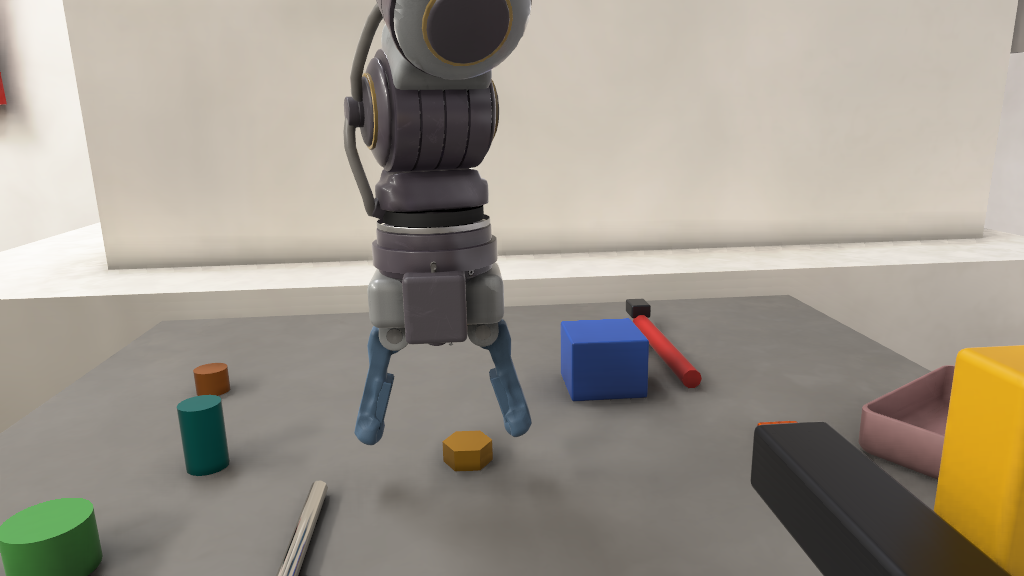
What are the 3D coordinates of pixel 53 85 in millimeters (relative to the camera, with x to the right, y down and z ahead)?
(-1639, -724, 2442)

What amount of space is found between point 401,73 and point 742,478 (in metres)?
0.304

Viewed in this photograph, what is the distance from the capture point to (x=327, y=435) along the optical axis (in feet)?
1.583

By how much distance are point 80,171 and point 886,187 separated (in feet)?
8.659

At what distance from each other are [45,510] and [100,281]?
24.45 inches

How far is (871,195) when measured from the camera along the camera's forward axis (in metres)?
1.008

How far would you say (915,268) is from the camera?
881mm

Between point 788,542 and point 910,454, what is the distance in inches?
4.78

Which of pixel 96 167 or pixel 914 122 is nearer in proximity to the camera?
pixel 96 167

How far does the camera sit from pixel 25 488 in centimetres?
42.1

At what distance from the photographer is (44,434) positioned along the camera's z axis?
49.3 cm

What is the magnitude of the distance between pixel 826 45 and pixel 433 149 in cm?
81.4

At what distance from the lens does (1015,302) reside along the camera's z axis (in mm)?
904

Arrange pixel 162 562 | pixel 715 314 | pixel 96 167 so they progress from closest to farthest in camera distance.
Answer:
pixel 162 562
pixel 715 314
pixel 96 167

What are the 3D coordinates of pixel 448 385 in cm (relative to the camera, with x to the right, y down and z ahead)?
(-5.3, 8.1, 56.7)

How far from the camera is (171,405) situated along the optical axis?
53.9 cm

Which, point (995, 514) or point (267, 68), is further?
point (267, 68)

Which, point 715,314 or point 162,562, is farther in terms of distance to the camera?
point 715,314

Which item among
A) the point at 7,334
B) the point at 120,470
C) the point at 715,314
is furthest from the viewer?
the point at 7,334

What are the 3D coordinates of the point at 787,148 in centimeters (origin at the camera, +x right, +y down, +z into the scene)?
(39.6, -20.0, 98.1)

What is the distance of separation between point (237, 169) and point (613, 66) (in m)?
0.531

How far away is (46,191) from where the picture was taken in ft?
8.292

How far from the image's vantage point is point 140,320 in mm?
818
